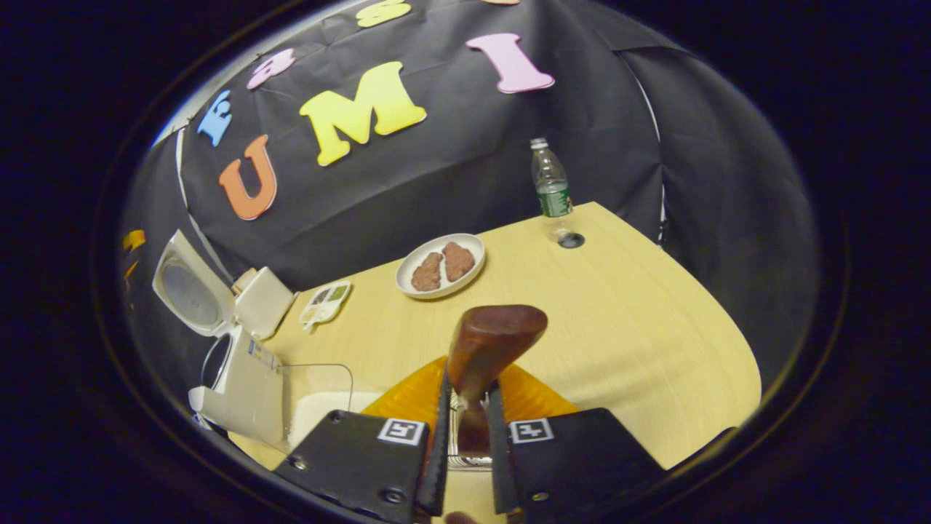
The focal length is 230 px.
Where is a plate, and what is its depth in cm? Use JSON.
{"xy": [463, 239], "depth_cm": 53.5}
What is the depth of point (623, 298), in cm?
27.1
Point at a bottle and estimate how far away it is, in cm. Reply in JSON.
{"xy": [550, 183], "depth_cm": 36.9}
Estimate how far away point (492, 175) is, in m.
0.601
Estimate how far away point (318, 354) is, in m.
0.385
